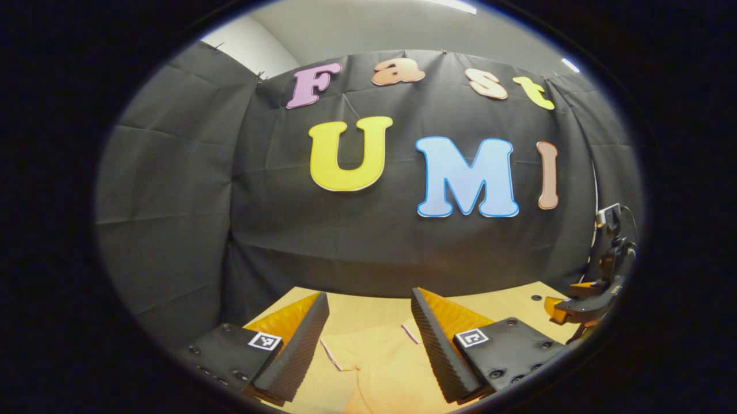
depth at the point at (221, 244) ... 29.7 inches
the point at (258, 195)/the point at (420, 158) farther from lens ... the point at (258, 195)
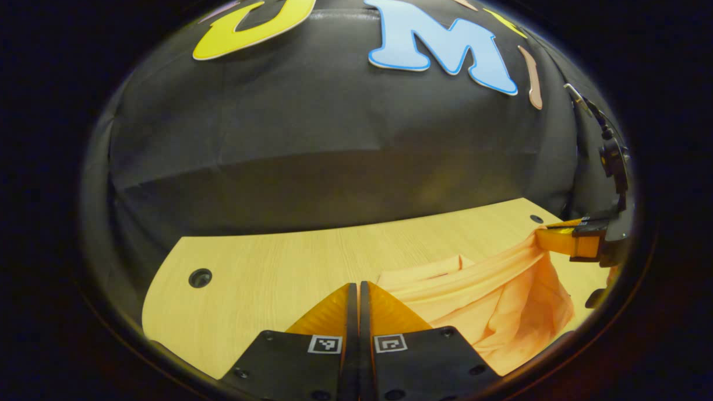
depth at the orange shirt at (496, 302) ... 7.1 inches
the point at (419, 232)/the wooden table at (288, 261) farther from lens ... the point at (419, 232)
